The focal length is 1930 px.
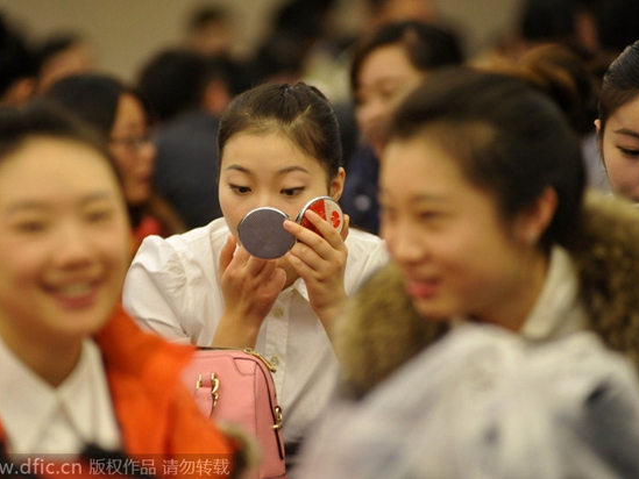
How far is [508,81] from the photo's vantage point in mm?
3171

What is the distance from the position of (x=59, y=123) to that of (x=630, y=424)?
1010mm

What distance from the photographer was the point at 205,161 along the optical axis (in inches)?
313

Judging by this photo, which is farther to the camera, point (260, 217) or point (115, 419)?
point (260, 217)

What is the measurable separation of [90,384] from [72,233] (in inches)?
13.2

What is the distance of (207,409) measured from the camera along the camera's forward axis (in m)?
3.99

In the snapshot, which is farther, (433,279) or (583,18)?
(583,18)

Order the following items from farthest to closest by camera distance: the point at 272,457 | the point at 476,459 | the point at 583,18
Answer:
1. the point at 583,18
2. the point at 272,457
3. the point at 476,459

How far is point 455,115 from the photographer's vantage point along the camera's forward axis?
306 centimetres

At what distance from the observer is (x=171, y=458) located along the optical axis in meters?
3.14

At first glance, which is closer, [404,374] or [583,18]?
[404,374]

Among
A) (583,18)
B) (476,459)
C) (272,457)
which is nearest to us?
(476,459)

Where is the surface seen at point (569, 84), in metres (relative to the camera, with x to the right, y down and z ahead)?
(0.83, -0.51, 6.39)

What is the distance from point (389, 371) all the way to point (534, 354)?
455 mm

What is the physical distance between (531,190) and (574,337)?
0.83ft

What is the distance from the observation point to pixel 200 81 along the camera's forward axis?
9216 mm

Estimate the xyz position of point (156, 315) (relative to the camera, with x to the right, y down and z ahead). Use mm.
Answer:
(-384, 180, 4545)

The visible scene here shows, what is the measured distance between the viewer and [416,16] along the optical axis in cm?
1292

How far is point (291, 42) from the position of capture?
13.2 meters

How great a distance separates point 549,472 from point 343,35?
12.9 metres

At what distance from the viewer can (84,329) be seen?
2.98 m

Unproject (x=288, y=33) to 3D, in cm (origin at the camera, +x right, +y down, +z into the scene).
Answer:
(-24, -158, 1479)

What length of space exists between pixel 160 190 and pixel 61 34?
558cm
